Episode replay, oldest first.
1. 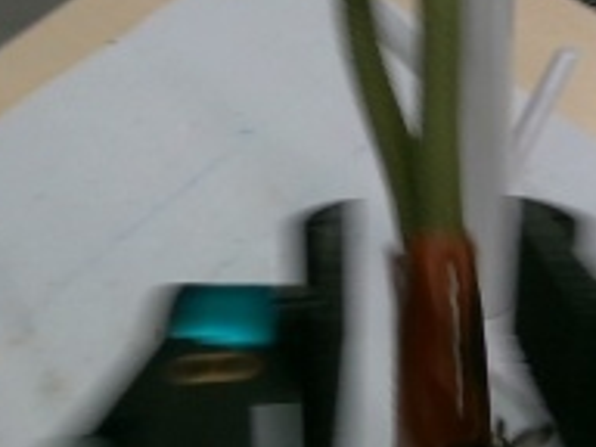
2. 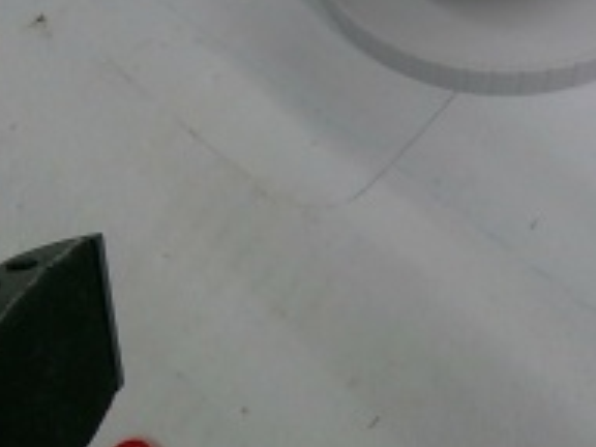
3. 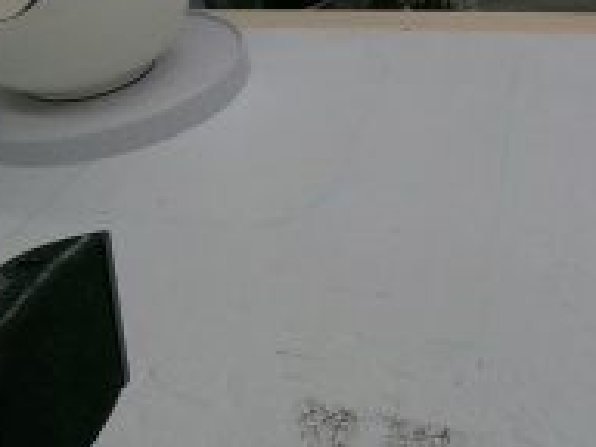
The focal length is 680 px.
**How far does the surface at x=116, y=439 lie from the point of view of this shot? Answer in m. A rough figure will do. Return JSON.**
{"estimate_m": 0.21}

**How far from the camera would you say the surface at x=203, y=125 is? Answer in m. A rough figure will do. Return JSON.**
{"estimate_m": 0.36}

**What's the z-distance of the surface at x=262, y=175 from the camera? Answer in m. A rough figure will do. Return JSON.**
{"estimate_m": 0.31}

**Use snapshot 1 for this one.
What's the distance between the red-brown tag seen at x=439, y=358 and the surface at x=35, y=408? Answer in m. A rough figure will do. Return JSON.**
{"estimate_m": 0.27}

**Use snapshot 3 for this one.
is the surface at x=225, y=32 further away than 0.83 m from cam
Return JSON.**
{"estimate": false}

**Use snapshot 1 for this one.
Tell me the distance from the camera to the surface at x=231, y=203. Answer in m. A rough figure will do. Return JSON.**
{"estimate_m": 0.34}

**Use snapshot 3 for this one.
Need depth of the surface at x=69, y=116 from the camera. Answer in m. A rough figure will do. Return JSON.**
{"estimate_m": 0.36}

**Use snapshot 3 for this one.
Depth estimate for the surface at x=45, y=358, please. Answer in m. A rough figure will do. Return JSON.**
{"estimate_m": 0.08}

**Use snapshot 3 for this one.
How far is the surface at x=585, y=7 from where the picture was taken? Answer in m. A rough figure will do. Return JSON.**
{"estimate_m": 1.95}

